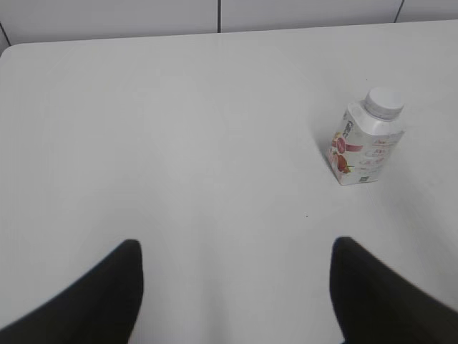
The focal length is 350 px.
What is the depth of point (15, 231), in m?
0.286
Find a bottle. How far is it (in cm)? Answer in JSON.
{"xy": [363, 150], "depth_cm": 28.0}
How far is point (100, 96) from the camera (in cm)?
40.6
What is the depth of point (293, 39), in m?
0.514
